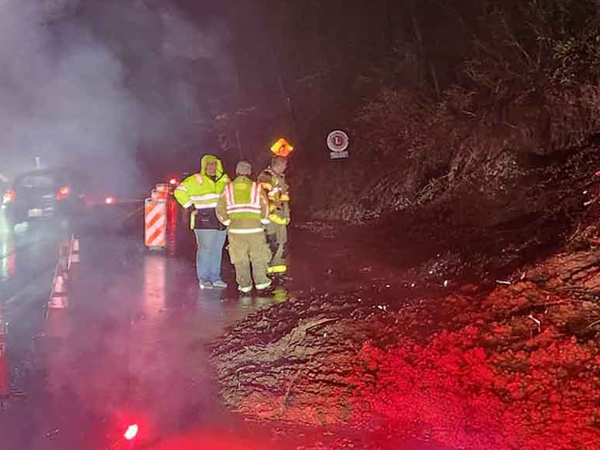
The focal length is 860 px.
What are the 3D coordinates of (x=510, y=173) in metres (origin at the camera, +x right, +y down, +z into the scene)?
(3.31, -0.82, 13.33)

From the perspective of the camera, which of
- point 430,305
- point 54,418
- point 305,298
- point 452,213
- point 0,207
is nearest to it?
point 54,418

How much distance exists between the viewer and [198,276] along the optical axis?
1235 cm

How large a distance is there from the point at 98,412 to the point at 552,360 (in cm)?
373

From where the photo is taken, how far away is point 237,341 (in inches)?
351

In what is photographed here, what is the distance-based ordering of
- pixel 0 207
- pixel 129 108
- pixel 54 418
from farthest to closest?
1. pixel 129 108
2. pixel 0 207
3. pixel 54 418

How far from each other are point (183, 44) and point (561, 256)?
29.6 m

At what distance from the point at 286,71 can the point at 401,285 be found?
21491 millimetres

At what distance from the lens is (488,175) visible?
13785 mm

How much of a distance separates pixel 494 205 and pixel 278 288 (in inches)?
137

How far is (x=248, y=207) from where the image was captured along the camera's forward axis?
11.0 m

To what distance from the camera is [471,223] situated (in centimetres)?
1213

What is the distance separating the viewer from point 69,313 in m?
11.1

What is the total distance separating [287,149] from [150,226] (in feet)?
18.4

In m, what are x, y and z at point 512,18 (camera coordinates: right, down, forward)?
(4.09, -3.98, 16.34)

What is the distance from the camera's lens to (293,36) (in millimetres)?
29117

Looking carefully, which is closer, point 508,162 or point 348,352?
point 348,352

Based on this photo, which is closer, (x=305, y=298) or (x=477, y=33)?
(x=305, y=298)

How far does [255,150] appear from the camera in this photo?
31.2 meters

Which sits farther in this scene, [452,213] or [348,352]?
[452,213]

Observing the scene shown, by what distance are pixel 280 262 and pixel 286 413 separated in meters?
5.41

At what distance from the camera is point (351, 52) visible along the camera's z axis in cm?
2616

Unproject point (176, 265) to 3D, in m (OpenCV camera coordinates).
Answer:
(-2.04, 0.67, 14.76)
